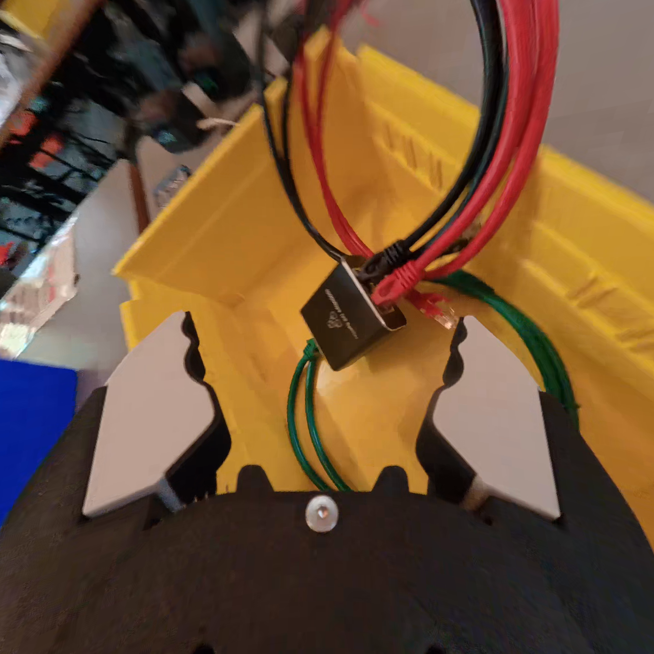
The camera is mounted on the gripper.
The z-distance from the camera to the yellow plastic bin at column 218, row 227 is 211 millimetres.
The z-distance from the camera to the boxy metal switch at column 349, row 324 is 163 millimetres.
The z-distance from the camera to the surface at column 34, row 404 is 329 millimetres.
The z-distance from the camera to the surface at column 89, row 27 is 1070 millimetres.
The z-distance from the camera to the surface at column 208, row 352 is 214 millimetres.
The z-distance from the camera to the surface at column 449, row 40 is 241 millimetres.
